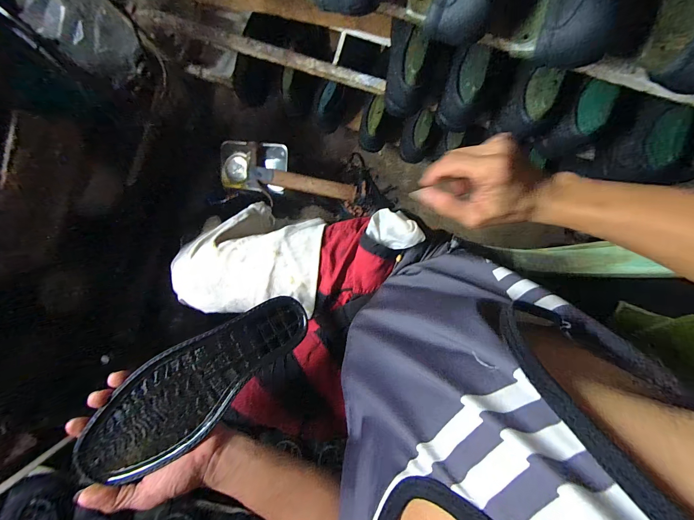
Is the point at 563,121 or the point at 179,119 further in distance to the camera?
the point at 179,119

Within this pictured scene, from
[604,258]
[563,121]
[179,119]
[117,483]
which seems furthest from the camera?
[179,119]

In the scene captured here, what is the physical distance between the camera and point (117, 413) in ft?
1.09

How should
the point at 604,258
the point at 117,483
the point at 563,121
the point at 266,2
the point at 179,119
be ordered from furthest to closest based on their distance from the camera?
the point at 179,119, the point at 266,2, the point at 563,121, the point at 604,258, the point at 117,483

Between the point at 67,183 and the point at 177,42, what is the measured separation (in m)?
0.54

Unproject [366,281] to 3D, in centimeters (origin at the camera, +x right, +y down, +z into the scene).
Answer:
(2.9, 3.2, 45.0)

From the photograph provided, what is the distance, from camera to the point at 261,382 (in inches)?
18.92

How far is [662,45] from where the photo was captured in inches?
12.82

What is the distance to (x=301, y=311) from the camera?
42.4 cm

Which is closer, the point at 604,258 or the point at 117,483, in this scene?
the point at 117,483

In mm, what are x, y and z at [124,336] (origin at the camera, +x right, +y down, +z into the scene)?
(-620, 214, 835)

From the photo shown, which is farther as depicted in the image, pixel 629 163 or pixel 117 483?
pixel 629 163

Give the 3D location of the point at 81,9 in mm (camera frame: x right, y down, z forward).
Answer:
(-485, -459, 547)

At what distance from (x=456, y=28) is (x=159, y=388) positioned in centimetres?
52.1

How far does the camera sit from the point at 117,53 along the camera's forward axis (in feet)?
2.17

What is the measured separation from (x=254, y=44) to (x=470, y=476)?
72.8 centimetres

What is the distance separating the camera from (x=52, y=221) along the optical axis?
0.46 metres

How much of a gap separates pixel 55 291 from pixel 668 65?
96.0cm

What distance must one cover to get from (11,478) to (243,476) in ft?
2.22

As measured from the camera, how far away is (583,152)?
0.58 meters

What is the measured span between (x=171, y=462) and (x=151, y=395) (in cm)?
7.6

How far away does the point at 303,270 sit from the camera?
0.45 m

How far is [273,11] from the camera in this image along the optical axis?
0.57m
